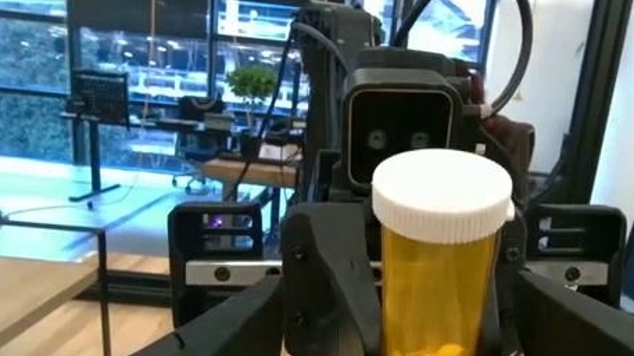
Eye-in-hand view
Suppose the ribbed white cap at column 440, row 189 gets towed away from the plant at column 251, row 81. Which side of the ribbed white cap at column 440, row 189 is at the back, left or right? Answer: left
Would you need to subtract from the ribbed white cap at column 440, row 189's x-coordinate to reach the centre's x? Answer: yes
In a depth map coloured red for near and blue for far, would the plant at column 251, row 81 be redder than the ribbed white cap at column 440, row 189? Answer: no
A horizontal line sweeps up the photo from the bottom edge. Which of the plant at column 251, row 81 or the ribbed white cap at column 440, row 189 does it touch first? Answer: the ribbed white cap
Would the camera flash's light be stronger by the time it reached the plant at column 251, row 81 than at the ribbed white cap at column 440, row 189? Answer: no
